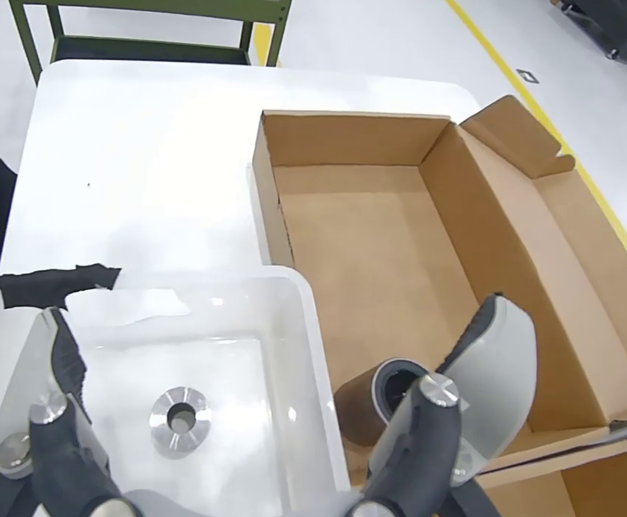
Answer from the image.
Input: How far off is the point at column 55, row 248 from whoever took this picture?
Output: 282 mm
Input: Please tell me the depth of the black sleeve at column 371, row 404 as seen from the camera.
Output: 220 mm
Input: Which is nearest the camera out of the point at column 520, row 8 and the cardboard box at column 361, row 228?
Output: the cardboard box at column 361, row 228
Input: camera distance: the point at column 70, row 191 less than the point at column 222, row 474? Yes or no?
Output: no
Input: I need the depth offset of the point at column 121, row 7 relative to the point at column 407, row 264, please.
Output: 421 mm
